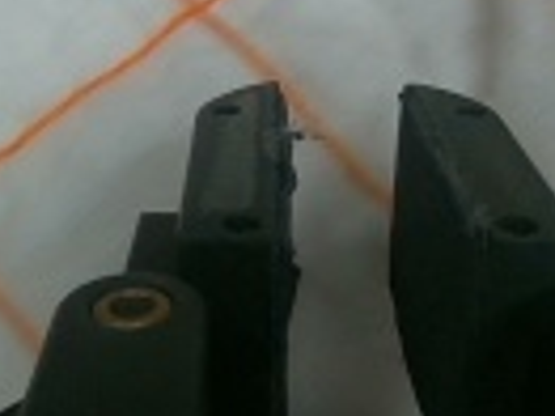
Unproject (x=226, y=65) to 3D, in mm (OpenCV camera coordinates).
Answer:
(-7, -20, 128)

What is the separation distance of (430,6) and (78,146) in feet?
0.174

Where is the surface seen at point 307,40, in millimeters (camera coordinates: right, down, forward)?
(4, -24, 129)

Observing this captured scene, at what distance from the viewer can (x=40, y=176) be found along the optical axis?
124mm

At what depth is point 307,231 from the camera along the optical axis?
4.71 inches

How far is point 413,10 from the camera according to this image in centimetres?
13.0

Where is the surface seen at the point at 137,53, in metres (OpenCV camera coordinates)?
(-0.020, -0.022, 0.129)

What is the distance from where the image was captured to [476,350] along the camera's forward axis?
7.3 cm

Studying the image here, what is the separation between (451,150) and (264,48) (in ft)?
0.174

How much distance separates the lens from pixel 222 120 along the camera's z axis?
0.311 ft

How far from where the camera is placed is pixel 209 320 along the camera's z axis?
7.7cm

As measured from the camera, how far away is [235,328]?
7.7 cm

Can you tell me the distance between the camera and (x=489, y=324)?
7.2cm

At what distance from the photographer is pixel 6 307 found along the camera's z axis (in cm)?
11.9
